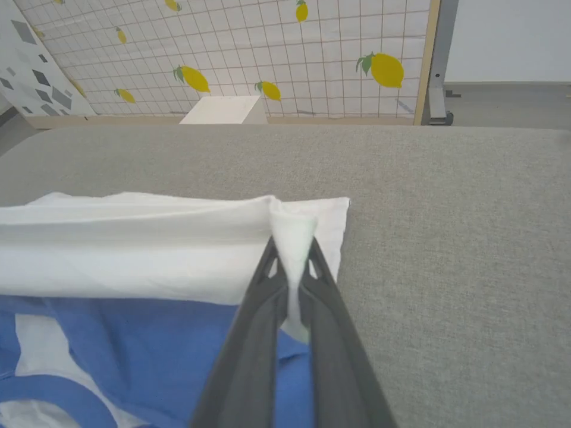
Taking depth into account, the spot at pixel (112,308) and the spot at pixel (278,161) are 21 centimeters apart.
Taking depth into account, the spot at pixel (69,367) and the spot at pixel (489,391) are 27 centimeters apart.
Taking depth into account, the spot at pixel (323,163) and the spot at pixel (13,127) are 213 centimeters apart.
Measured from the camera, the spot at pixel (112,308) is 22 centimeters away.
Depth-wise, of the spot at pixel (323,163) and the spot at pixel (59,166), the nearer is the spot at pixel (323,163).
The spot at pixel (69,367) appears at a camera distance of 21 centimeters.
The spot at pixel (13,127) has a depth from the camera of 162 centimeters.
